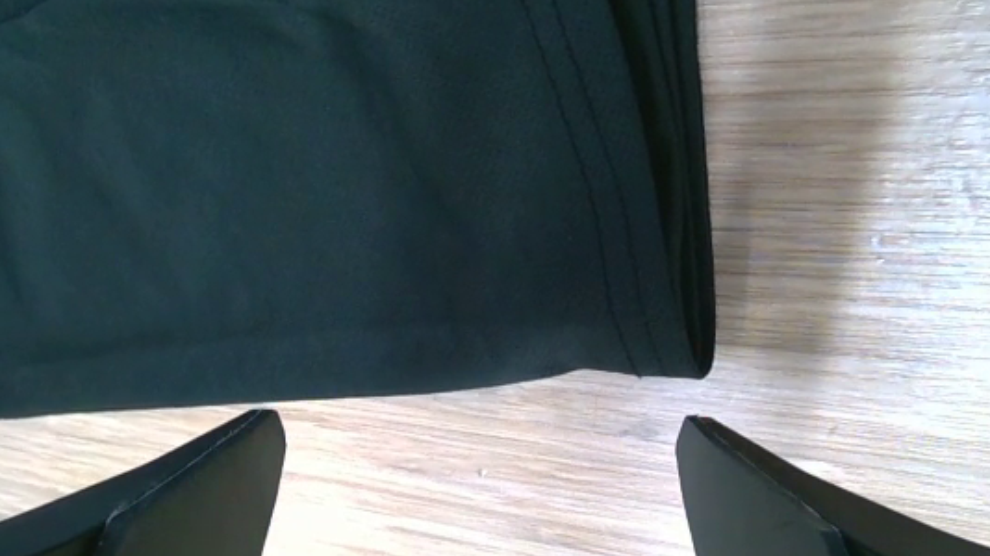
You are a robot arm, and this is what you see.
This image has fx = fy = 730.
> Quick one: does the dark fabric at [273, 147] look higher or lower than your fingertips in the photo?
Higher.
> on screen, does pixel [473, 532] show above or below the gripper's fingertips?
Below.
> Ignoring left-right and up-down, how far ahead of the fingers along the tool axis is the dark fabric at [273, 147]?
0.075 m.
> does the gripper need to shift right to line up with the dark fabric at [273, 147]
No.
